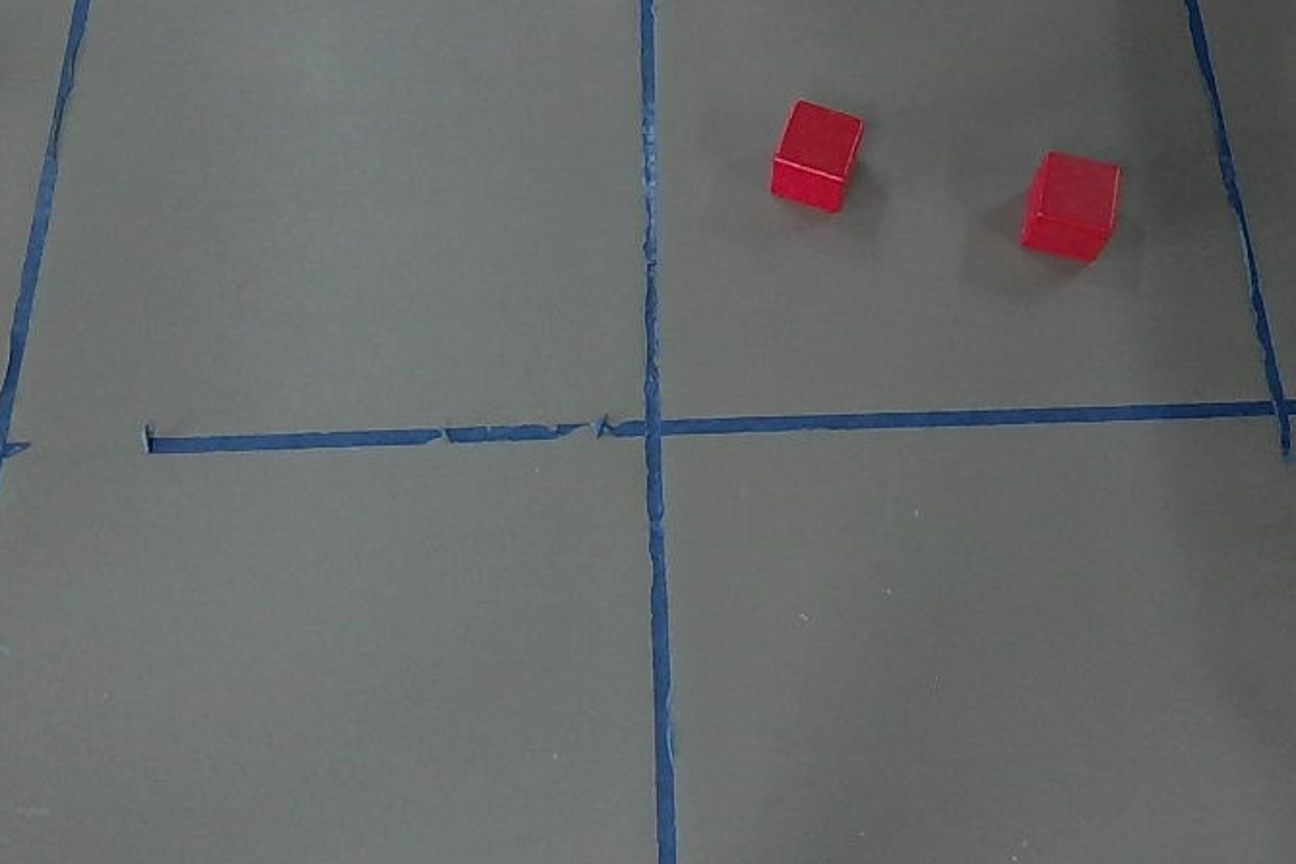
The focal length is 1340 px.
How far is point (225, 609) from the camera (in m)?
0.78
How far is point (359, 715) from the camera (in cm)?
75.9
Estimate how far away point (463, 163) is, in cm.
90.8
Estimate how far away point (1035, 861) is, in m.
0.75
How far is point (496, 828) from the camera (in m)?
0.74
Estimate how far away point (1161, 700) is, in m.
0.78
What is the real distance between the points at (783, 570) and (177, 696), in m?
0.35
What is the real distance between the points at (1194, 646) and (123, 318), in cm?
69.2
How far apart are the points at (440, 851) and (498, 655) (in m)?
0.11
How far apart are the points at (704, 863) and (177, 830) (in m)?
0.29
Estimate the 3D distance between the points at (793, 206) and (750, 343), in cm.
10.2
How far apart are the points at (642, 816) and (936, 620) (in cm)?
20.1
